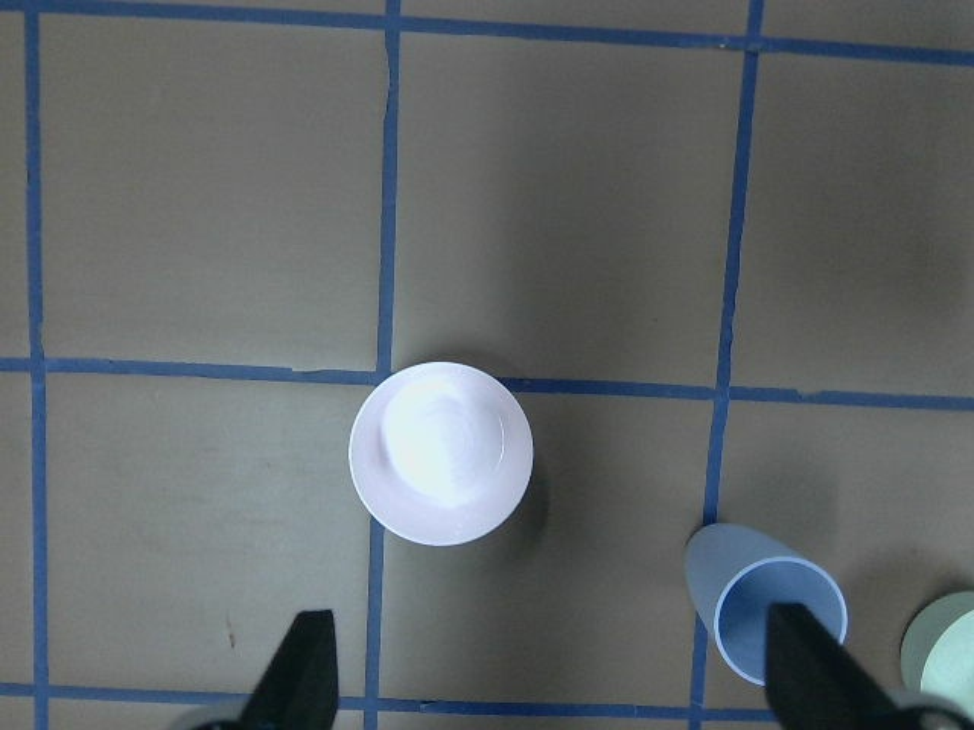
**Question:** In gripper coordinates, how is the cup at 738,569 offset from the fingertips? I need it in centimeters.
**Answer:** right by 13.3; down by 8.8; forward by 24.6

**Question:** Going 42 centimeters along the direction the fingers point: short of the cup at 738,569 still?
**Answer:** no

